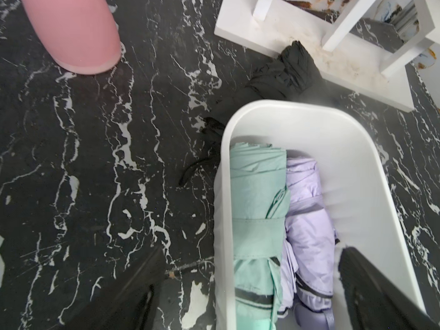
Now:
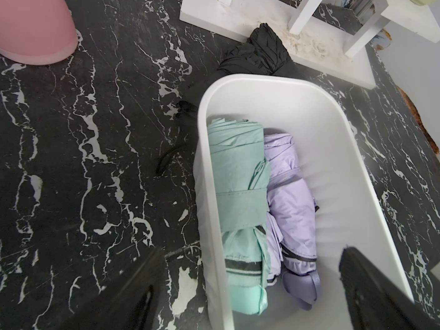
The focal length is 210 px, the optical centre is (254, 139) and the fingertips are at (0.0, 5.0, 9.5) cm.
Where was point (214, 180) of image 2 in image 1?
[232, 205]
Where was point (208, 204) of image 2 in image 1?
[223, 228]
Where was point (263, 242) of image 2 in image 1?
[277, 275]
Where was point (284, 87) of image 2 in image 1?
[311, 114]
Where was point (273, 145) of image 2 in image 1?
[296, 170]
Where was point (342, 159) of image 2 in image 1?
[368, 191]
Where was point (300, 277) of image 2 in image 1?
[313, 313]
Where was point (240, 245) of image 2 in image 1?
[252, 275]
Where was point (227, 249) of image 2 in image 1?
[239, 277]
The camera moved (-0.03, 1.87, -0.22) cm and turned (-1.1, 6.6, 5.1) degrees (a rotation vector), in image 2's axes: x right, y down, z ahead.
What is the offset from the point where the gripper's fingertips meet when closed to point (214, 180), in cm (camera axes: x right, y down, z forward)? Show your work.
Same point in image 1: (232, 205)
Lens distortion: small
Corrected for the turn = (232, 205) rotated by (1.1, -6.6, -5.1) degrees = (213, 204)
Parallax in y = 204 - 180 = 24 px
Pixels from centre = 204 - 139 = 65 px
Depth = (focal length * move down - pixels from centre * move ahead) / parallax = (210 * 1.87 - 65 * (-0.22)) / 24 = (392.7 - (-14.3)) / 24 = 407 / 24 = 17.0 cm
Right of the camera ≈ -3.2 cm
Down from the camera ≈ 3.1 cm
Offset = (right, down, depth) - fingertips = (-3.2, 3.1, 17.0) - (0.0, 5.0, 9.5) = (-3.2, -1.9, 7.5) cm
If I closed now, would that point be between the fingertips? no
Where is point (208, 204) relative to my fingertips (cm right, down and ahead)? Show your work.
Same point in image 1: (223, 228)
Lens distortion: small, but non-square pixels can throw off triangulation
Estimated depth ≈ 14.1 cm
Right of the camera ≈ -3.1 cm
Down from the camera ≈ 4.1 cm
Offset = (right, down, depth) - fingertips = (-3.1, 4.1, 14.1) - (0.0, 5.0, 9.5) = (-3.1, -0.9, 4.6) cm
If I closed now, would that point be between the fingertips? no
